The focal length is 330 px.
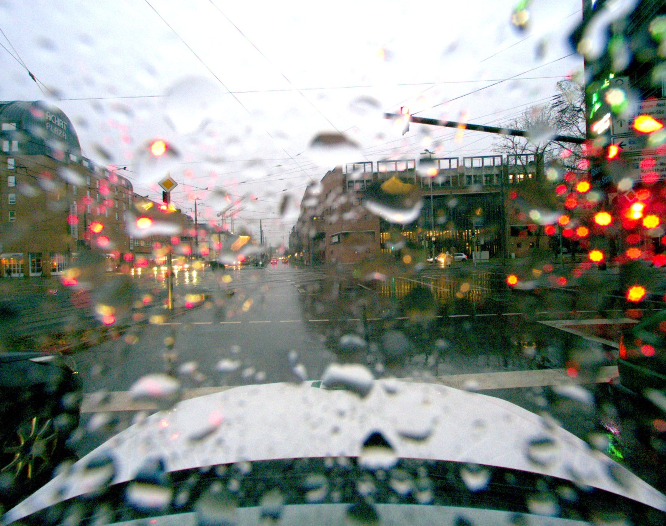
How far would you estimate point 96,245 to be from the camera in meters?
67.1

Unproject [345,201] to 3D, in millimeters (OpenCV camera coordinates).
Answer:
(2565, -12146, 66678)

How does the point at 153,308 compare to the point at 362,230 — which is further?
the point at 362,230

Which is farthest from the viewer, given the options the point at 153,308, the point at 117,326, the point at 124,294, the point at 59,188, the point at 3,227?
the point at 59,188

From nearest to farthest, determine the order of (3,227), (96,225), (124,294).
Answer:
(124,294) → (3,227) → (96,225)

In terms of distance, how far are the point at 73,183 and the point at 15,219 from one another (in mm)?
11249

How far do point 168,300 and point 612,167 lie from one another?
57.7 feet

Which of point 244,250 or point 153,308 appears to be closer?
point 153,308

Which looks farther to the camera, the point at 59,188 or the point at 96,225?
the point at 96,225

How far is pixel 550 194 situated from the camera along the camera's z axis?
43.8 ft

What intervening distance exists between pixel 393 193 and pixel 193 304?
58.9m

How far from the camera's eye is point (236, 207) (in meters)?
11.4

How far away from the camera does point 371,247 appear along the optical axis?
218ft

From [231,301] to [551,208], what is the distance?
509 inches

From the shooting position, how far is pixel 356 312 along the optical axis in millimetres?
8977

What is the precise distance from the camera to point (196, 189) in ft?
35.6

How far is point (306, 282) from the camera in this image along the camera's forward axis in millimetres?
79406

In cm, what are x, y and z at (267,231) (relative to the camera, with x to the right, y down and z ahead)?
(-1123, -528, 5751)

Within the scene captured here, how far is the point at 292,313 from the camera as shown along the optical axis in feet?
29.2

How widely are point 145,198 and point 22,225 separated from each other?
60.3m

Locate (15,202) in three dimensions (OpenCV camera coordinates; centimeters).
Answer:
(-5001, -943, 5248)

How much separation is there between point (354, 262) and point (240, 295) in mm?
53191

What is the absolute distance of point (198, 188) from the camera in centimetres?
1086
